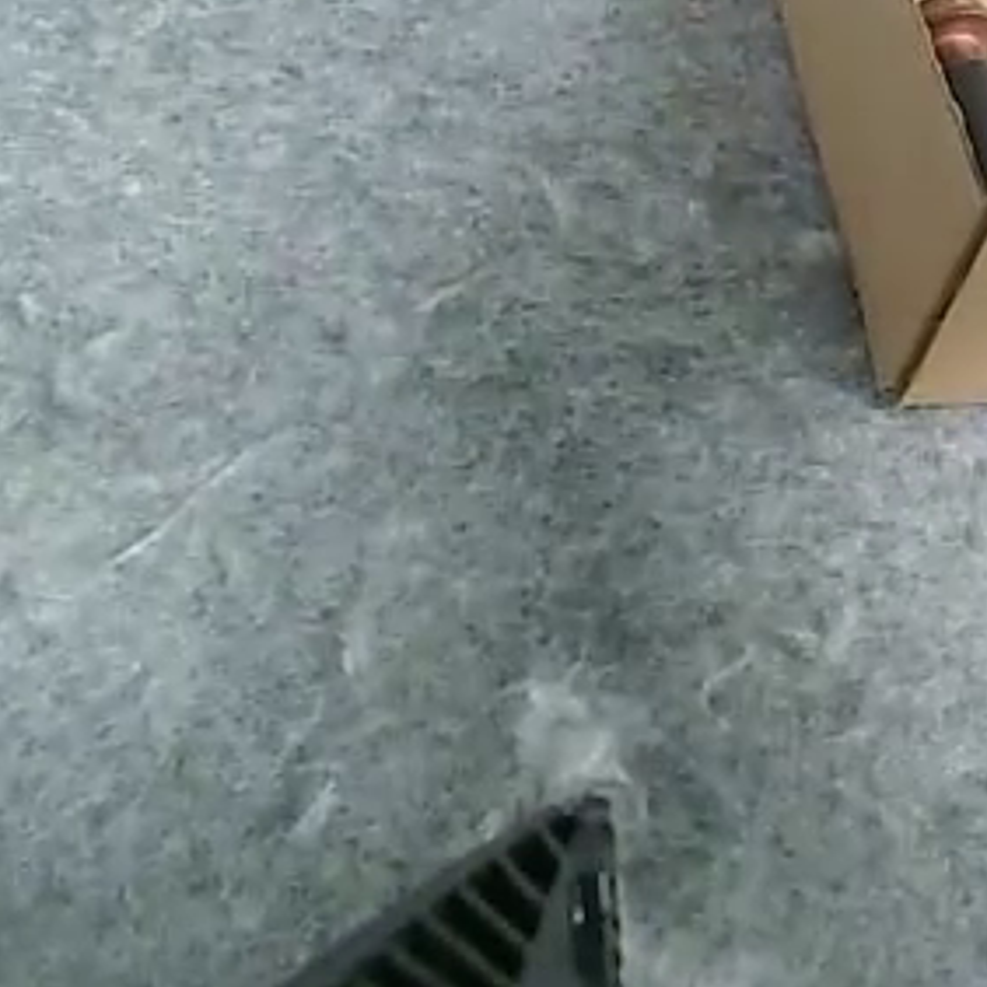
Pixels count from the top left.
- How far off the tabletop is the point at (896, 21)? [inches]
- approx. 1.7 inches
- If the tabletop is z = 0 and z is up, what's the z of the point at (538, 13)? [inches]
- approx. 0.0 inches
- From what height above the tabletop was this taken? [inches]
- approx. 8.2 inches
